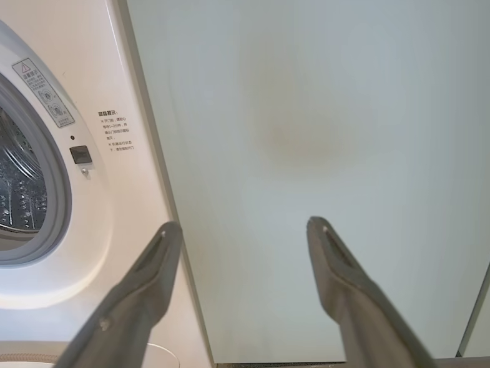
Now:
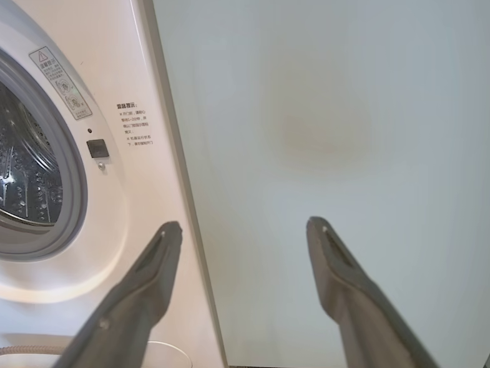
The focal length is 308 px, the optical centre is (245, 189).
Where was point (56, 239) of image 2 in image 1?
[41, 245]
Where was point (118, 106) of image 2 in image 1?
[99, 114]
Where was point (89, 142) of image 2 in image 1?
[72, 149]
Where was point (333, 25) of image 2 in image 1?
[299, 36]
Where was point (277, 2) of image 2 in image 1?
[246, 15]
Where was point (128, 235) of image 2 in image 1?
[112, 238]
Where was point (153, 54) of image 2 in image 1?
[131, 64]
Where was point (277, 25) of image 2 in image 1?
[247, 37]
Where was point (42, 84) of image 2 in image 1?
[25, 94]
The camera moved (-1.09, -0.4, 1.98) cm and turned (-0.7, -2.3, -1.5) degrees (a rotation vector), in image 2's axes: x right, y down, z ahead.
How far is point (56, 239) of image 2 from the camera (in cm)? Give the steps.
In image 1: (41, 245)
Lens distortion: small
Without the rotation = (41, 245) rotated by (0.7, 2.3, 1.5) degrees = (57, 235)
Shift in y = 235 - 239 = -4 px, too small to triangulate
Depth ≈ 45.8 cm
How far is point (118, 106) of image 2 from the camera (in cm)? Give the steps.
In image 1: (99, 114)
Lens distortion: small
Without the rotation = (99, 114) rotated by (0.7, 2.3, 1.5) degrees = (115, 108)
Shift in x = 115 - 118 = -3 px, too small to triangulate
Depth ≈ 32.3 cm
